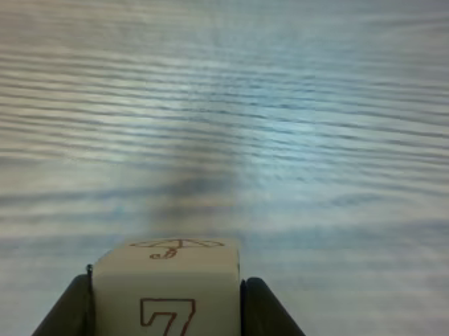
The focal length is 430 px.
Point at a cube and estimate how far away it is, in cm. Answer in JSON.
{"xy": [166, 285], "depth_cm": 7.9}
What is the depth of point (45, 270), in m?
0.20
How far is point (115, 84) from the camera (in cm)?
20.5
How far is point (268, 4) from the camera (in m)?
0.20
